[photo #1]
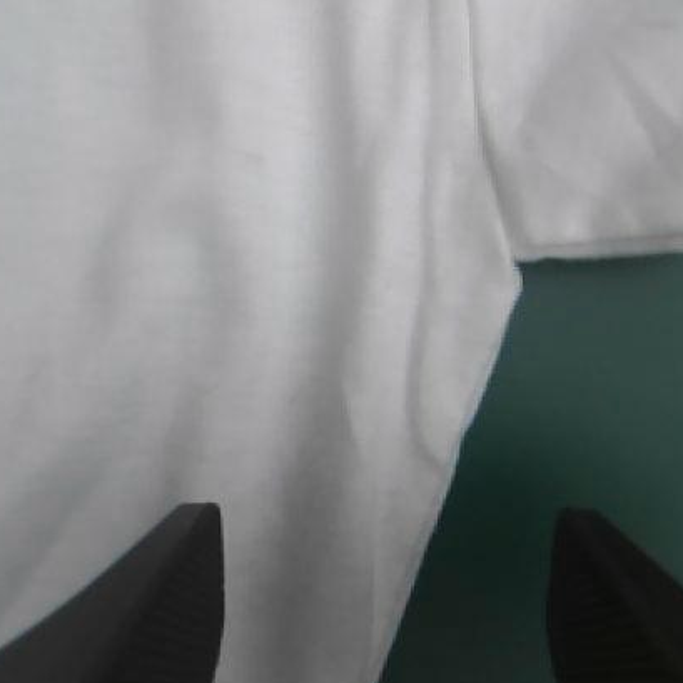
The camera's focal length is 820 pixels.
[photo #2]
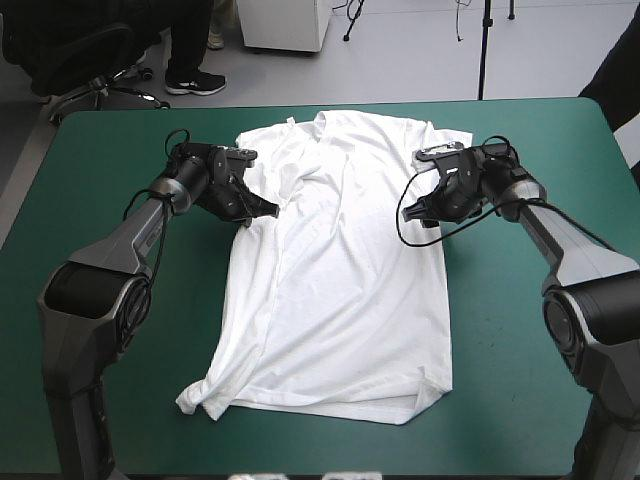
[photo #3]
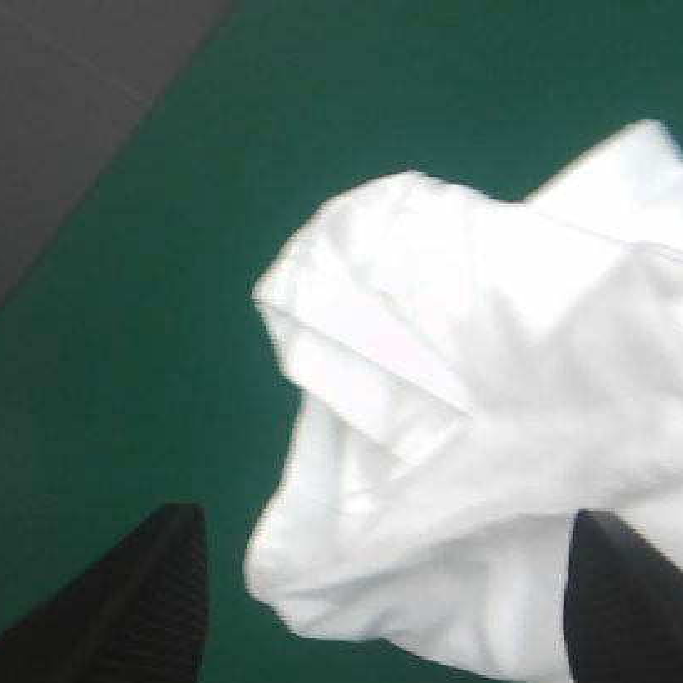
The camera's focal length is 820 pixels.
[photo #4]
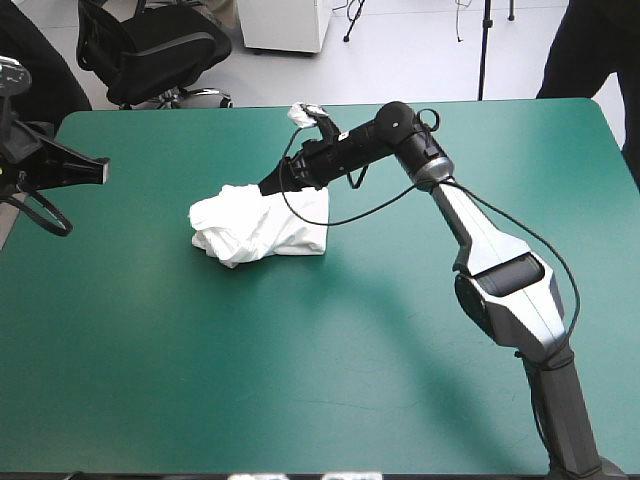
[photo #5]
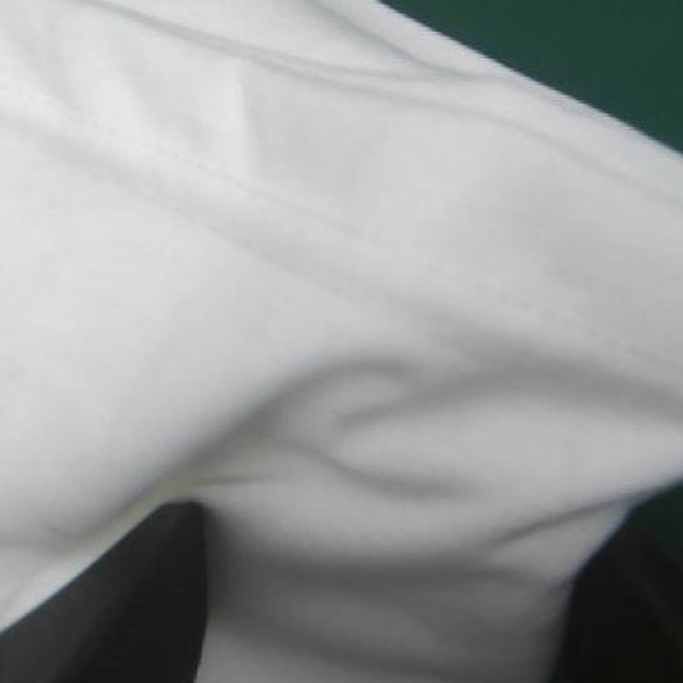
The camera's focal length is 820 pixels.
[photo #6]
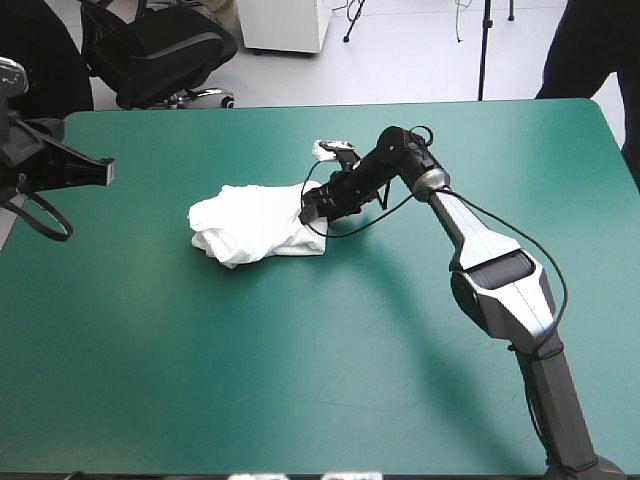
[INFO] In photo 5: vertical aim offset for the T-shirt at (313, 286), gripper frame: up 4 cm
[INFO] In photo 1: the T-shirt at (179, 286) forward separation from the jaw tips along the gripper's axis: 4 cm
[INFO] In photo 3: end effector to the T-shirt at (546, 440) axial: 8 cm
